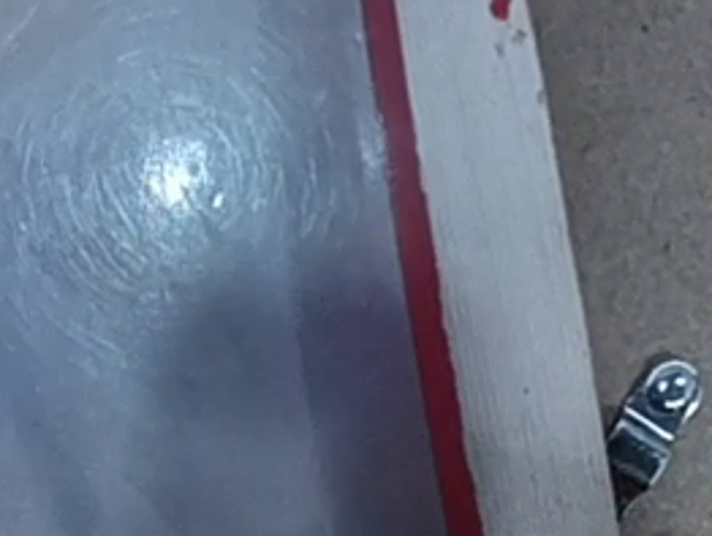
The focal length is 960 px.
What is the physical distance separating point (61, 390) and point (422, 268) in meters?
0.05

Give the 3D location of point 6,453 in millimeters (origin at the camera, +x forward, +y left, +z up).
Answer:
(112, 43, -23)

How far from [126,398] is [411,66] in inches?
2.05

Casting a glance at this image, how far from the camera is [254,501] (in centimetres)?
11.5

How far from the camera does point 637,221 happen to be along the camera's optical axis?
0.387 ft

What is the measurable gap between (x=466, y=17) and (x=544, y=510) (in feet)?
0.18

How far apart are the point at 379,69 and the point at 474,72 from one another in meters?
0.02

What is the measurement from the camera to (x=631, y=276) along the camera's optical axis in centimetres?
11.8

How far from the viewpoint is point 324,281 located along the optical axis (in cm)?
11.8

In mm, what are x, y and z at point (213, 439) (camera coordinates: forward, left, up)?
(115, 17, -21)

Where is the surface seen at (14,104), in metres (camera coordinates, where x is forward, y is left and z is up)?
(0.114, 0.043, 0.019)

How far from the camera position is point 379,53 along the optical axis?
11.6 centimetres

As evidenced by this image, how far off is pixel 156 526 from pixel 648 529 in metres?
0.06

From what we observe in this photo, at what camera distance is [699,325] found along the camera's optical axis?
118 mm

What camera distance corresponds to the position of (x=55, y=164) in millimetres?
114

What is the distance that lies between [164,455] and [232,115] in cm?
4.2

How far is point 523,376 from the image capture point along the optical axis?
104 millimetres

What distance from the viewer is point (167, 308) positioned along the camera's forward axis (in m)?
0.12
